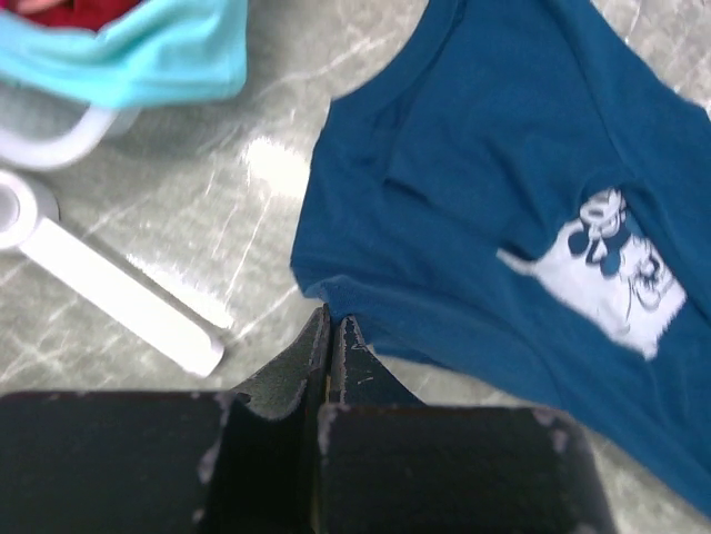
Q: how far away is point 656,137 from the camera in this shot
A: 14.6 inches
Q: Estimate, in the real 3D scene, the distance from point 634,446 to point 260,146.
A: 16.1 inches
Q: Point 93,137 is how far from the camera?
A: 9.1 inches
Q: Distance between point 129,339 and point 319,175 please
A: 7.8 inches
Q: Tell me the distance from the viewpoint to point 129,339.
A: 13.4 inches
